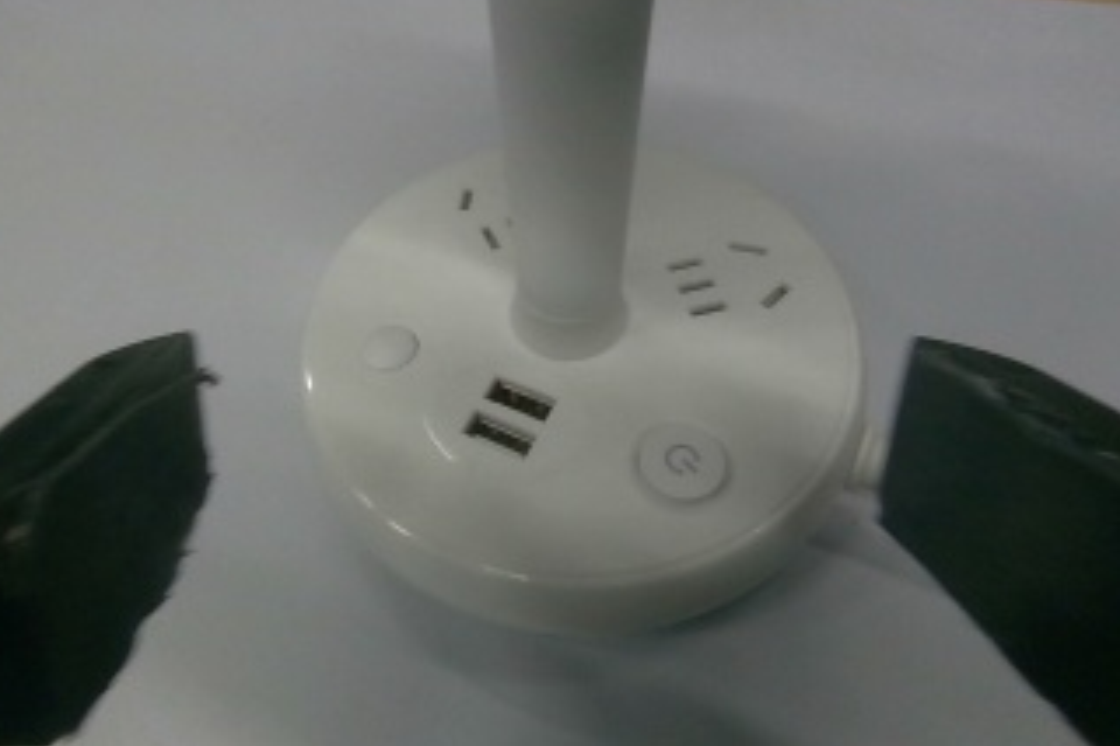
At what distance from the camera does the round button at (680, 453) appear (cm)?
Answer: approx. 13.8 centimetres
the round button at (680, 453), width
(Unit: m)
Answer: approx. 0.016 metres
